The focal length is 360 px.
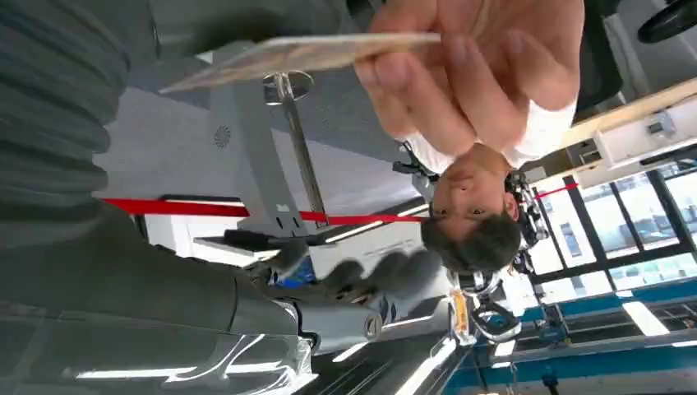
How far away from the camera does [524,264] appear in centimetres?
406.4

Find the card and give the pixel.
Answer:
(300, 56)

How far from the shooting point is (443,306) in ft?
22.363
